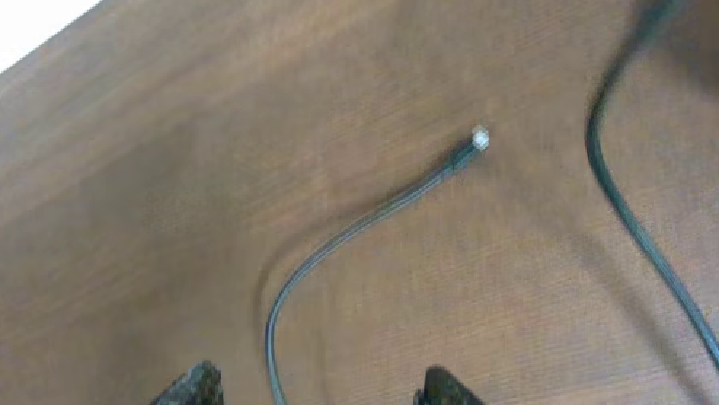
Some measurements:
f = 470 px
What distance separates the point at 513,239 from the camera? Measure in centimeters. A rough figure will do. I'd estimate 26 cm.
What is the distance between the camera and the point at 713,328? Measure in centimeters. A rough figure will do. Depth: 22 cm.
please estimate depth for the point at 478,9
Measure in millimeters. Around 288 mm.
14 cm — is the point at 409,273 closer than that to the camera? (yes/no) No.
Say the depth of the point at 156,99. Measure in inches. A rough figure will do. The camera is 14 in from the point at 156,99.
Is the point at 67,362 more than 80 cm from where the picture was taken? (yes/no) No.
